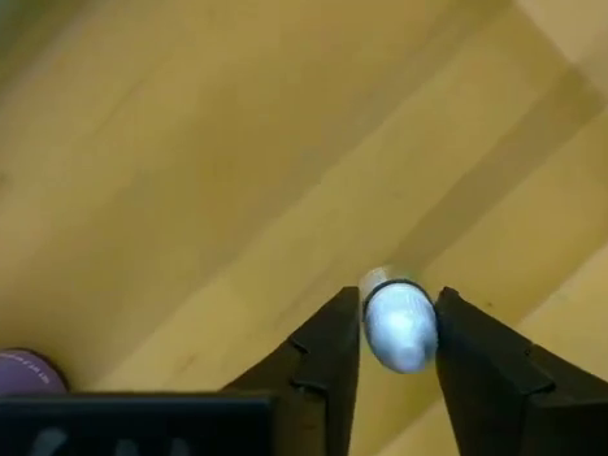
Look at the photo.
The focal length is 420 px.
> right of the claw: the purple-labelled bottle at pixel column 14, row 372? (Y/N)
N
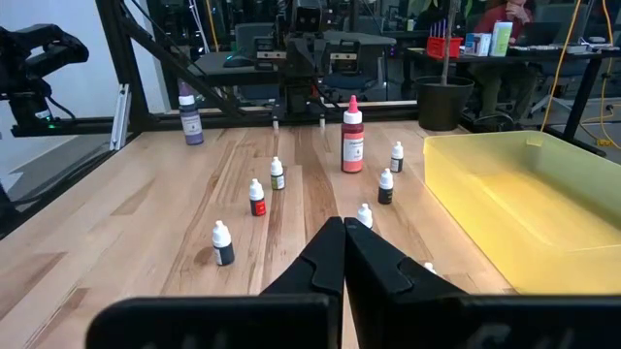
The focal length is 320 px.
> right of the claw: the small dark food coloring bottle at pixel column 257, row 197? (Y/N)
N
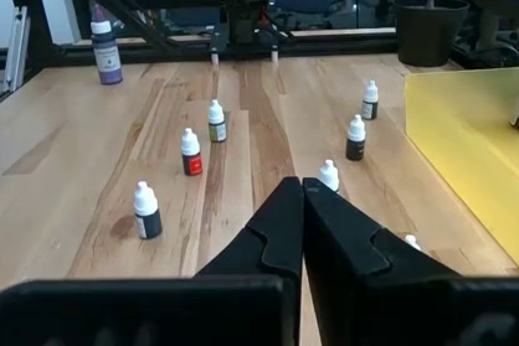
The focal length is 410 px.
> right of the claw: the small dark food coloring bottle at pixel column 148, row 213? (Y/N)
N
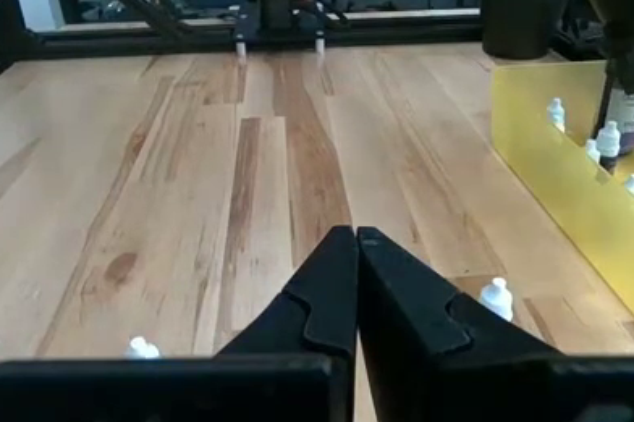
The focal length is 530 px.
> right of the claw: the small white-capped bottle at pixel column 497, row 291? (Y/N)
Y
